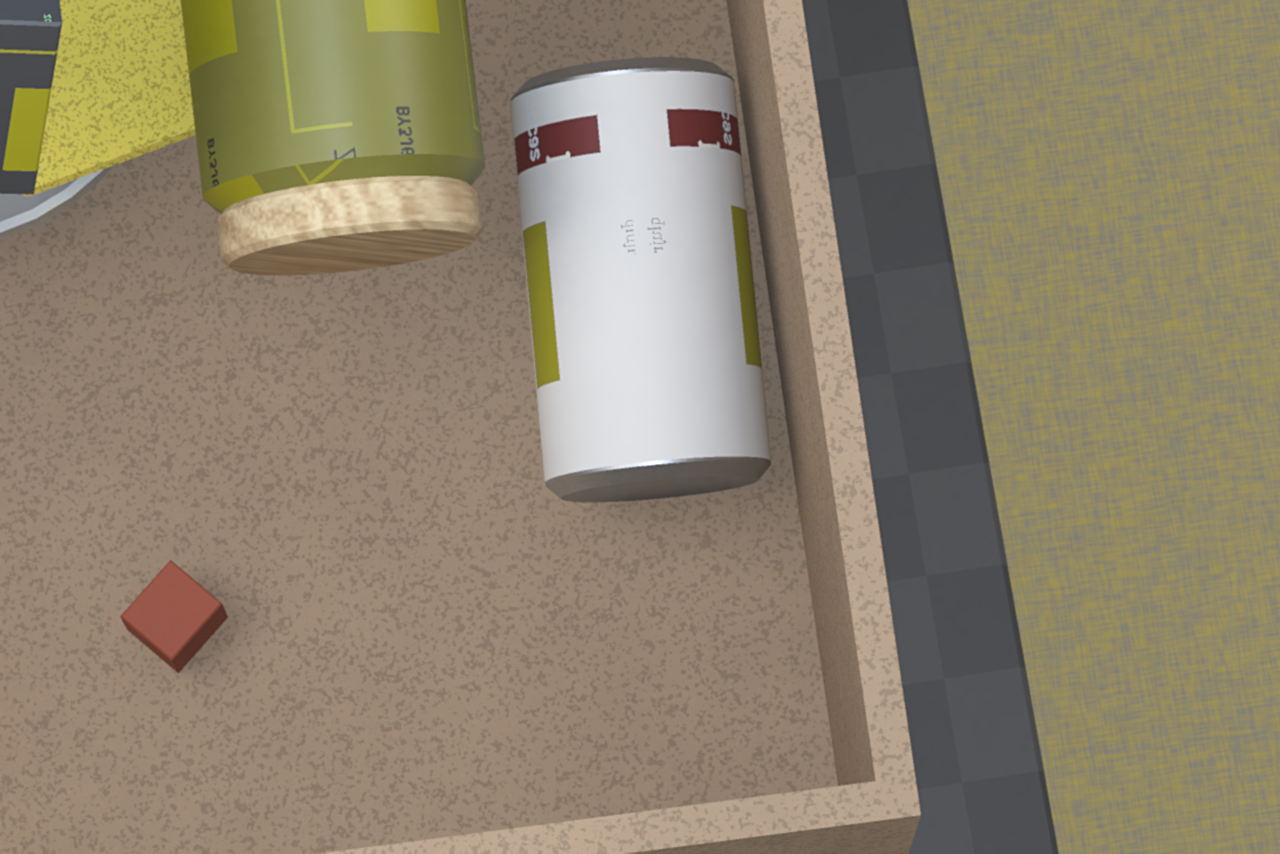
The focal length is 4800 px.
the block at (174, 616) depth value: 4.6 ft
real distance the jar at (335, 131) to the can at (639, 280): 0.4 ft
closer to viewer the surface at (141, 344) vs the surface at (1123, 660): the surface at (141, 344)
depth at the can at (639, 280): 4.5 ft
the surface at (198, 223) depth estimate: 4.8 ft
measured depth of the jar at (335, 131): 4.3 ft
